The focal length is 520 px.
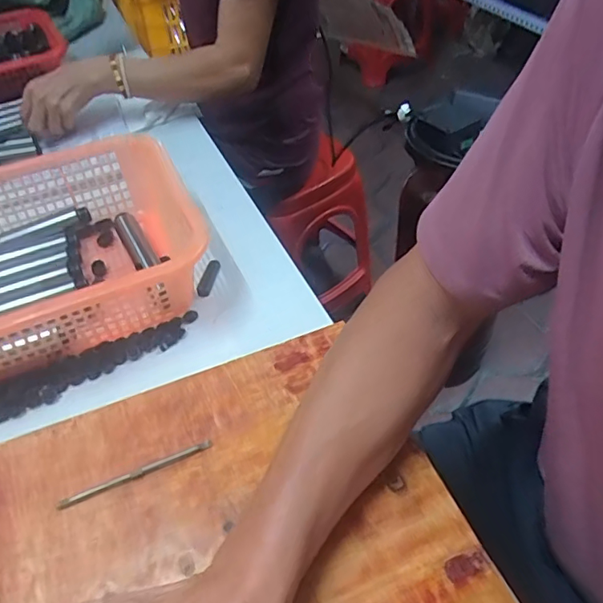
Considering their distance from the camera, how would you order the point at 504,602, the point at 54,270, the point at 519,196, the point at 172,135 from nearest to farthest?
the point at 519,196
the point at 504,602
the point at 54,270
the point at 172,135

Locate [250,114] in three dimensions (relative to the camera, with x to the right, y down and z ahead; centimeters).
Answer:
(-8.5, -31.4, 87.9)

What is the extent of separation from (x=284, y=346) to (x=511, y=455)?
0.251m

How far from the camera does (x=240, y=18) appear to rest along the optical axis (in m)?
0.736

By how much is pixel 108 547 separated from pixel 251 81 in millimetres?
668

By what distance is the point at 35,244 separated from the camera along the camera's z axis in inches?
22.59

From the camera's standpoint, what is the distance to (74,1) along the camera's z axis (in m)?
1.010

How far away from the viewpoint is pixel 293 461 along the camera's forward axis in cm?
32.8

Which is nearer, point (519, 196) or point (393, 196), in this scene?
point (519, 196)

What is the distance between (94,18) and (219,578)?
3.982 feet

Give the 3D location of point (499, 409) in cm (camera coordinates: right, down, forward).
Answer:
(22.6, 12.3, 60.0)

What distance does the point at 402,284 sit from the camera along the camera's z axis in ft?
1.206

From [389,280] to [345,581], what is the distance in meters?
0.205

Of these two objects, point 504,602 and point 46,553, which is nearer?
point 504,602

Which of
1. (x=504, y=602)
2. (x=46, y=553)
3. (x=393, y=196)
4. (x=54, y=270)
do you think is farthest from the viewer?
(x=393, y=196)

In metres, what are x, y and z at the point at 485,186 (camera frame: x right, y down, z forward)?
(0.105, -0.066, 0.299)

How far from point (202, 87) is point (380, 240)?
0.900 metres

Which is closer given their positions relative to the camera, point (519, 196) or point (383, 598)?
point (519, 196)

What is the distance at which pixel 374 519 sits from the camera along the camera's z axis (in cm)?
36.9

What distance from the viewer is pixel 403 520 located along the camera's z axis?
367 millimetres

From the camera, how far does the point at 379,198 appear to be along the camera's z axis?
175.7cm

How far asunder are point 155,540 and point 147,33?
107.8cm

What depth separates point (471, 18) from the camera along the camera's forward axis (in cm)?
229.2
